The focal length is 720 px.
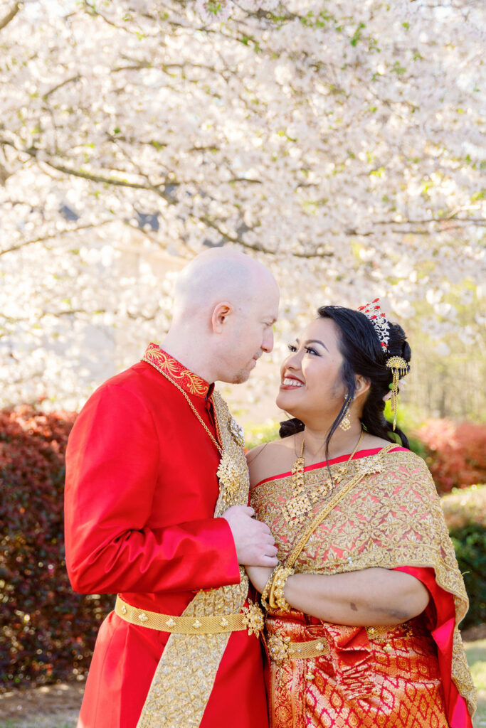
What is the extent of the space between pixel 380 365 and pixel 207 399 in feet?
2.46

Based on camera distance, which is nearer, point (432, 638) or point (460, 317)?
point (432, 638)

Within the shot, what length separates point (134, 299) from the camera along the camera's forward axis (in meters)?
8.69

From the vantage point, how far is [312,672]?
2477 mm

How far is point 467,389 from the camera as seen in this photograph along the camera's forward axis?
987 inches

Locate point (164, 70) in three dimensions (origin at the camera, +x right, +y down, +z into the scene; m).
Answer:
(-0.64, -2.37, 5.79)

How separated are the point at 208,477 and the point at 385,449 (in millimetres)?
771

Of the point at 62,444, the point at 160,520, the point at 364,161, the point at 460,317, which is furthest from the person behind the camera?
the point at 460,317

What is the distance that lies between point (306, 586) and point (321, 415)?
71cm

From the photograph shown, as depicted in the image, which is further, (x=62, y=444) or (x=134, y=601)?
(x=62, y=444)

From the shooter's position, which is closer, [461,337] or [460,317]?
[461,337]

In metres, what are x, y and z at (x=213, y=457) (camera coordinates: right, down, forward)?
(-0.10, 0.32, 2.45)

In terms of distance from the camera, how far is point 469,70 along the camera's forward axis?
5.94 m

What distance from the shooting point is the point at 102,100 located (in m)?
6.20

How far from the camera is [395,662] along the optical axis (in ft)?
8.05

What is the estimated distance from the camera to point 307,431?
3010mm

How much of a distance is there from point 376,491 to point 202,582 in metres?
0.76

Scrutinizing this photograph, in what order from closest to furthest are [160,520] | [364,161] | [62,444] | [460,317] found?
1. [160,520]
2. [62,444]
3. [364,161]
4. [460,317]

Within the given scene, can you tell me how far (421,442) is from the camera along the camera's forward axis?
10.7 m

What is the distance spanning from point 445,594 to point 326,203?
477 cm

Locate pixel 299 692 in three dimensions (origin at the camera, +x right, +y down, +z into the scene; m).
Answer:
(0.19, 1.13, 2.46)

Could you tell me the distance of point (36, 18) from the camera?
5.50 m

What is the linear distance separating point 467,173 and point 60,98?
3.61 metres
